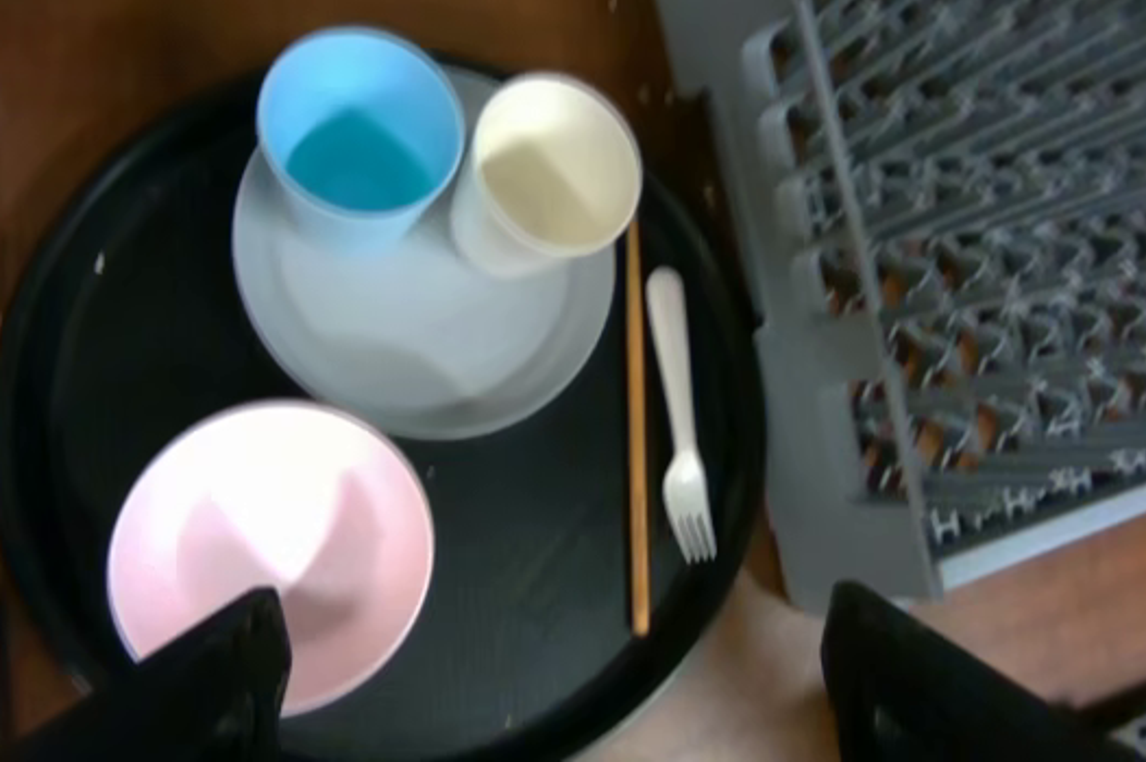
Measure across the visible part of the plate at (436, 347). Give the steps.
Physical span ≈ 17.4 cm
Edge pixels: (233, 238), (579, 371)
Span in the image = sqrt((579 - 233)^2 + (371 - 238)^2) = 371 px
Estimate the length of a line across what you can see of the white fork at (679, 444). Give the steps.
Physical span ≈ 16.2 cm
Edge pixels: (657, 271), (695, 560)
Span in the image = sqrt((695 - 657)^2 + (560 - 271)^2) = 291 px
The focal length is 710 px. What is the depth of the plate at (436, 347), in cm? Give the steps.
Depth = focal length * physical span / span in the image = 710 * 17.4 / 371 = 33.3 cm
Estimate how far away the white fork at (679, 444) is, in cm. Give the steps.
Depth = focal length * physical span / span in the image = 710 * 16.2 / 291 = 39.5 cm
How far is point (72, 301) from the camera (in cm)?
30.2
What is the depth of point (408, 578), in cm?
30.7
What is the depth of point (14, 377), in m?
0.279
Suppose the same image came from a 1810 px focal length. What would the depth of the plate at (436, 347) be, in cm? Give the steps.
Depth = focal length * physical span / span in the image = 1810 * 17.4 / 371 = 84.9 cm
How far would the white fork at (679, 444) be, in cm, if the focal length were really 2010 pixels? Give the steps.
Depth = focal length * physical span / span in the image = 2010 * 16.2 / 291 = 111.9 cm
